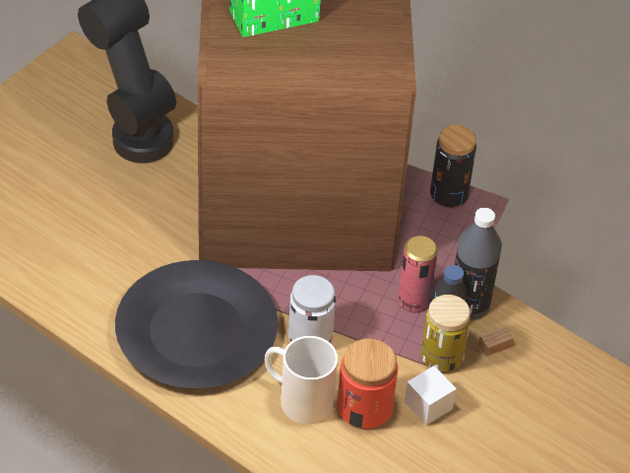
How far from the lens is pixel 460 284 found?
8.845ft

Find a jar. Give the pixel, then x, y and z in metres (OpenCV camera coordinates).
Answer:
[367,383], at (0.078, 0.218, 2.563)

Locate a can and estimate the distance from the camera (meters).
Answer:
(417, 273), 2.723 meters

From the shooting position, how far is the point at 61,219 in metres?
2.901

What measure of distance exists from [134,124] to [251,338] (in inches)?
17.38

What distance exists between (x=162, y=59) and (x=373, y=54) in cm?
177.5

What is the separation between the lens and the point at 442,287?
8.867 feet

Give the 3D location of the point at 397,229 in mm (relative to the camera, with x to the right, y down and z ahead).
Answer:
(132, -12, 2780)

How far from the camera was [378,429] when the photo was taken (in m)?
2.650

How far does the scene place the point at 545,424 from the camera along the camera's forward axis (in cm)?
267.0

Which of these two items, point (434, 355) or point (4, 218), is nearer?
point (434, 355)

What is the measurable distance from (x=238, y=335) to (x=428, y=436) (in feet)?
1.132

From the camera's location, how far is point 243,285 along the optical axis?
2800 mm

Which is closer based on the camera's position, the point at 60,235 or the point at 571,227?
the point at 60,235

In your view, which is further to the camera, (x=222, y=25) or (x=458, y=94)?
(x=458, y=94)

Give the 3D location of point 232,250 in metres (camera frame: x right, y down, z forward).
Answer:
(-0.133, 0.023, 2.811)

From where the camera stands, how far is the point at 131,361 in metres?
2.682

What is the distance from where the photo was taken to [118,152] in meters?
2.994

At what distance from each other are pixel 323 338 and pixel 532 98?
1.721 metres
